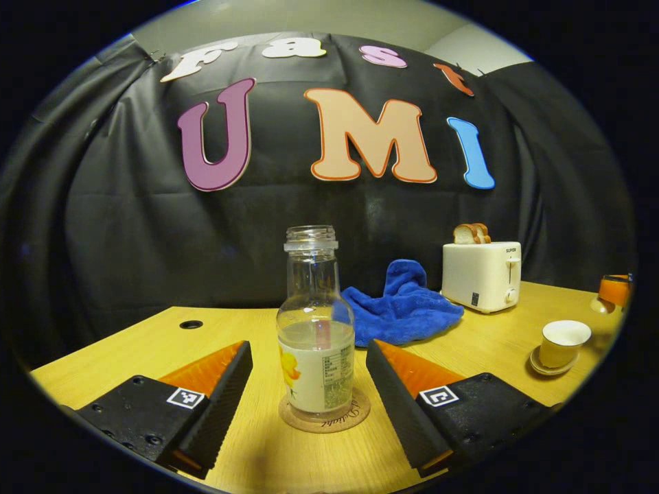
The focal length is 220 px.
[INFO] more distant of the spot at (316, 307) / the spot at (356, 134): The spot at (356, 134).
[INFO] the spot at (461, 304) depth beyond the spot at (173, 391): 36.8 cm.
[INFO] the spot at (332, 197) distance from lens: 48.1 cm.
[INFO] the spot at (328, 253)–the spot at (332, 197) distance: 36.4 cm.
